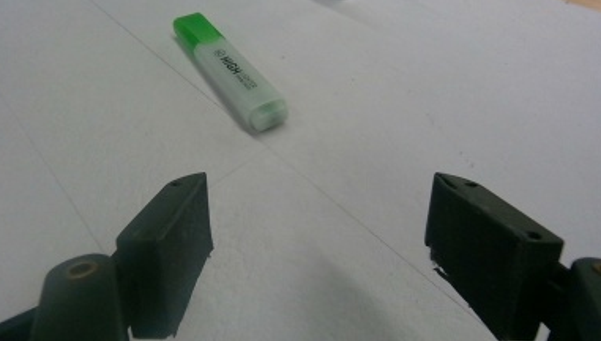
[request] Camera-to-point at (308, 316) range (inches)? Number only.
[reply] 5.4
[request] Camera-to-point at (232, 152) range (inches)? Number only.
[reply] 7.3
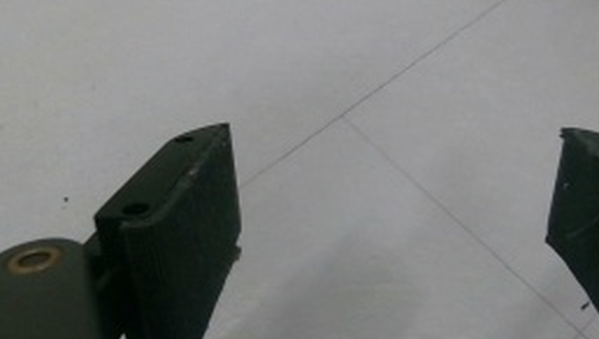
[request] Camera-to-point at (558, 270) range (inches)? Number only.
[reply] 5.0
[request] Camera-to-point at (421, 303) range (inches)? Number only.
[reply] 5.0
